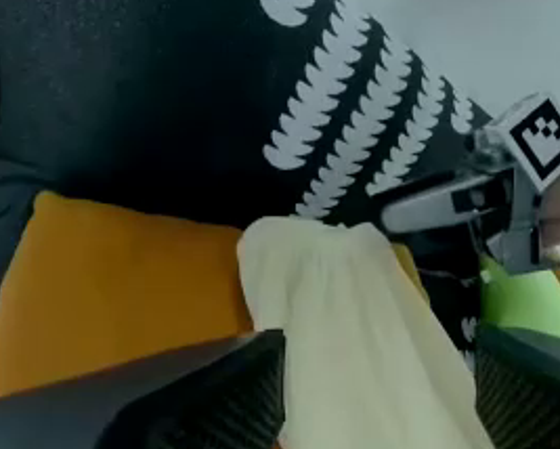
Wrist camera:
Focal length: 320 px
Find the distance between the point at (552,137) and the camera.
18 cm

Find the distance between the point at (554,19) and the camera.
26 cm

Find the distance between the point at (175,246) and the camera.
26 cm

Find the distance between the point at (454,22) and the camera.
29 cm

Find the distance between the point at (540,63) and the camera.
32 cm

